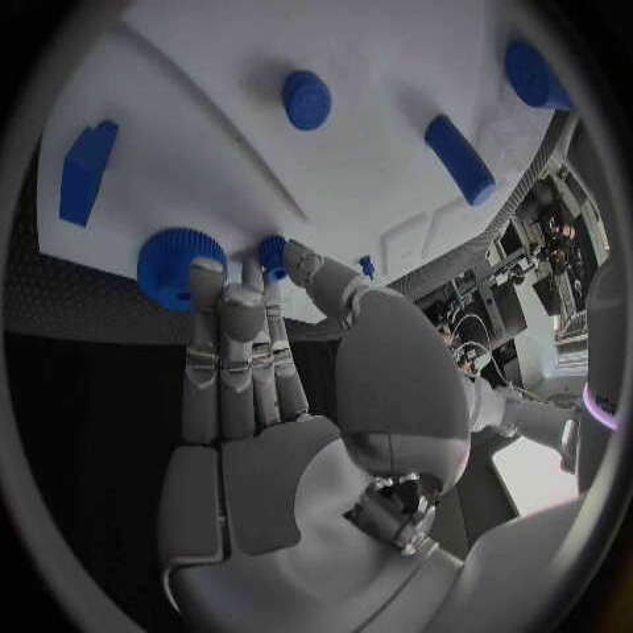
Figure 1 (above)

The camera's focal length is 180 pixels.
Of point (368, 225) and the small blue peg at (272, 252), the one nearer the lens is the small blue peg at (272, 252).
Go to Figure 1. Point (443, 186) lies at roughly one hundred thirteen millimetres from the camera.
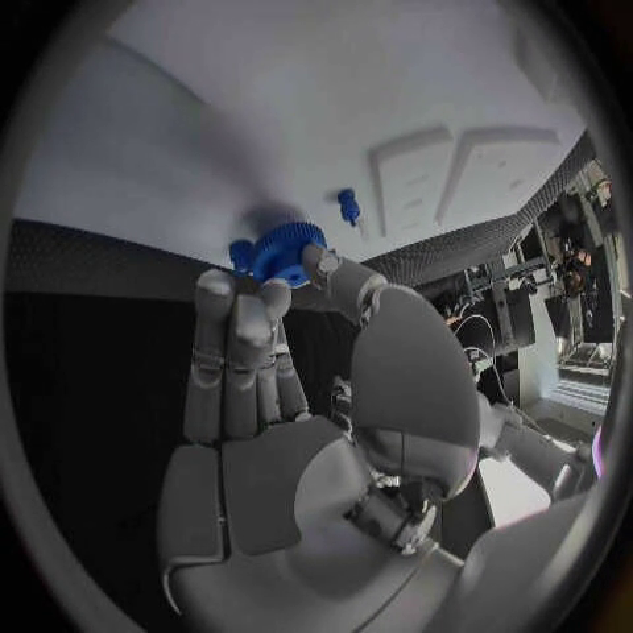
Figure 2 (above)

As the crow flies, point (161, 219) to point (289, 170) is ninety millimetres.
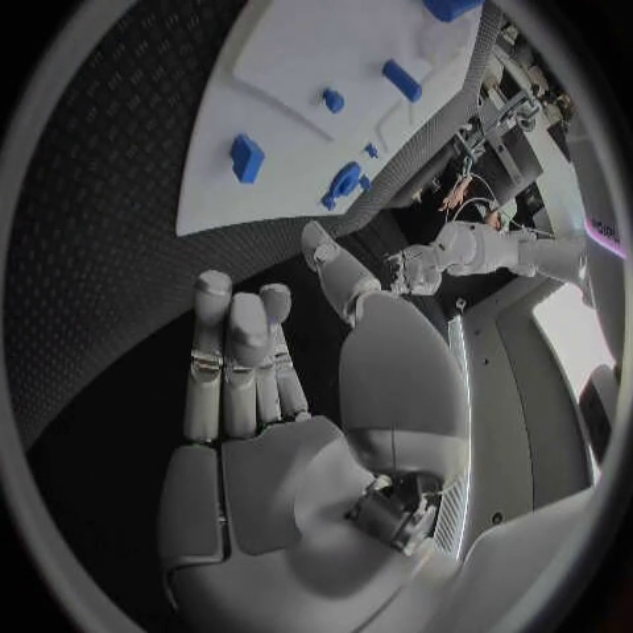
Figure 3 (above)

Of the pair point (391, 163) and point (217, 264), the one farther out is point (391, 163).
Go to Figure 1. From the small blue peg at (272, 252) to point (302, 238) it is twenty-nine millimetres.
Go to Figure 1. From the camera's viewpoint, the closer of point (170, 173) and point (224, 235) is point (170, 173).
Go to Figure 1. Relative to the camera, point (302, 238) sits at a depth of one hundred thirty-two millimetres.
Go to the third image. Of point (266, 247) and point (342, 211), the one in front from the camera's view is point (266, 247).
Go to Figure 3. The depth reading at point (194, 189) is one hundred seven millimetres.
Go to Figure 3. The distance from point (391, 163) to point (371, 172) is eighty-nine millimetres.
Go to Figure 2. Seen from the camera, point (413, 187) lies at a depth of one hundred seven millimetres.
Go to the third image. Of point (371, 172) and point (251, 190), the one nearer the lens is point (251, 190).
